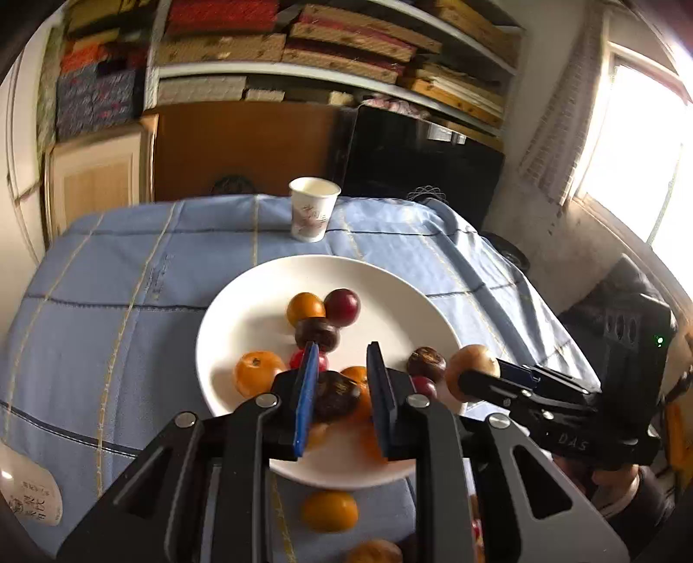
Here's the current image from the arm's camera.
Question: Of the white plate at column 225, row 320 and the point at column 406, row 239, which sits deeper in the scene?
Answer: the point at column 406, row 239

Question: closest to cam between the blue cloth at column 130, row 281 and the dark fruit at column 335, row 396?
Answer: the dark fruit

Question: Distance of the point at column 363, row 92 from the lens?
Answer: 1047 millimeters

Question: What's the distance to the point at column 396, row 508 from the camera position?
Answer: 156 millimeters

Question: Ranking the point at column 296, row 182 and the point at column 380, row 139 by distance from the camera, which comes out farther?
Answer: the point at column 380, row 139

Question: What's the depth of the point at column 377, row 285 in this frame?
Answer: 324 millimeters

